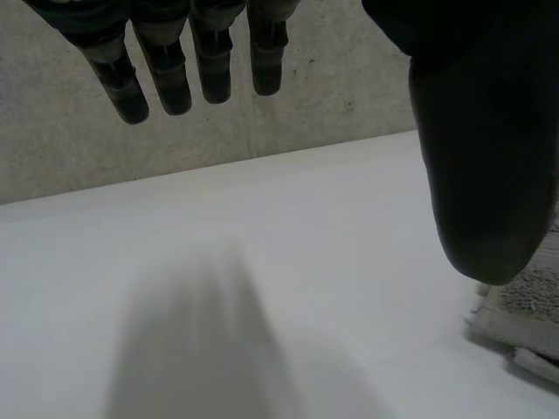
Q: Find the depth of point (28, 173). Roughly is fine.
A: 57 centimeters
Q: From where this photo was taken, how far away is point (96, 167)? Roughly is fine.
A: 60 centimeters
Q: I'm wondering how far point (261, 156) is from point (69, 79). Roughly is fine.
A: 35 centimeters
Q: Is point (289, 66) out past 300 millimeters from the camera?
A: yes
